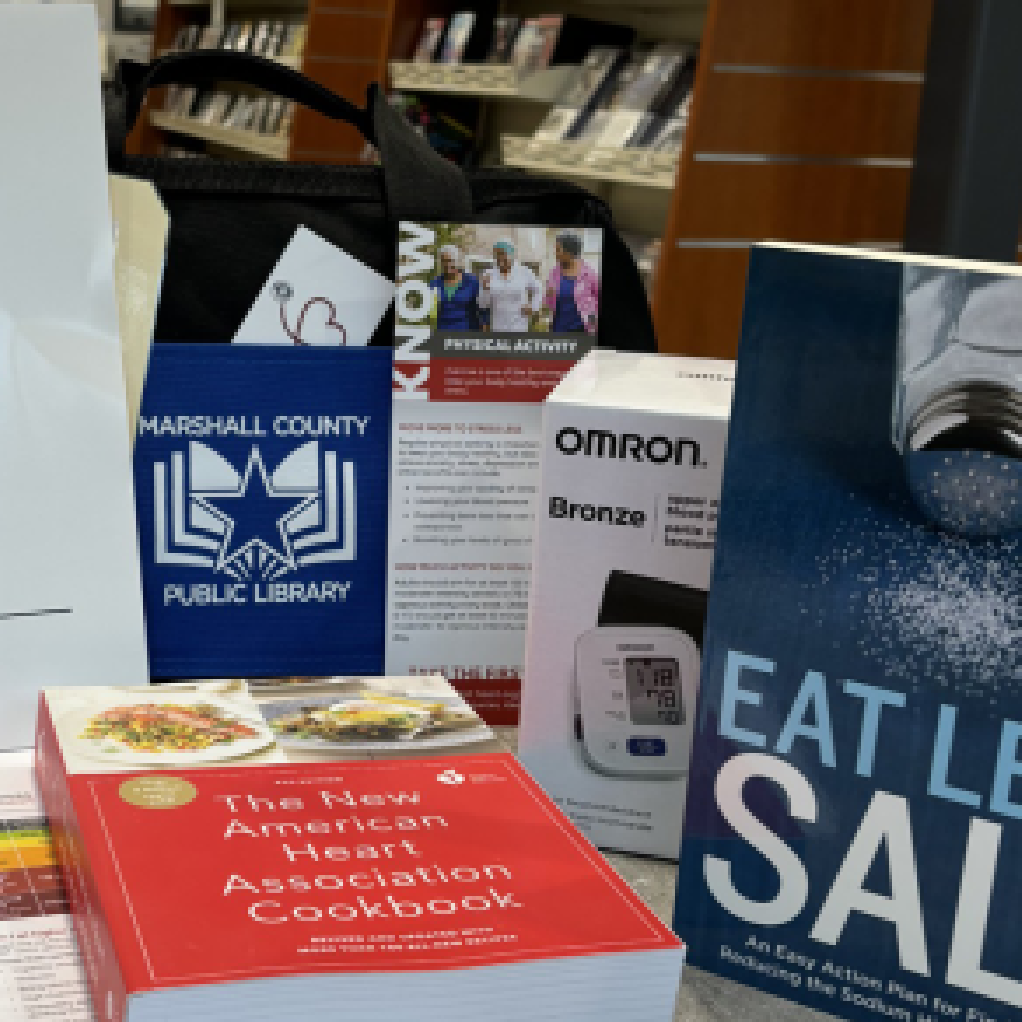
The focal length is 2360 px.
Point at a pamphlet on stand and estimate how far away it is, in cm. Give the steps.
Position in the image: (477, 439)
Edges: (449, 677), (502, 225)
Span in pixels = √((502 − 449)² + (677 − 225)²) = 455 px
Actual span ≈ 18.4 cm
Distance = focal length × actual span / span in pixels = 2360 × 18.4 / 455 = 95.4 cm
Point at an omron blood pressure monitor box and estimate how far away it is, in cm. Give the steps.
Position in the image: (624, 589)
Edges: (603, 845), (642, 358)
Span in pixels = √((642 − 603)² + (845 − 358)²) = 489 px
Actual span ≈ 17.6 cm
Distance = focal length × actual span / span in pixels = 2360 × 17.6 / 489 = 84.9 cm
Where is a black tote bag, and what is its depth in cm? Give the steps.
Position in the image: (337, 204)
Edges: (113, 169), (631, 260)
Span in pixels = √((631 − 113)² + (260 − 169)²) = 526 px
Actual span ≈ 21.1 cm
Distance = focal length × actual span / span in pixels = 2360 × 21.1 / 526 = 94.7 cm
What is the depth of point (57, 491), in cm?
90.8
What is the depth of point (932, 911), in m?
0.73
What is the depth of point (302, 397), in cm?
94.4
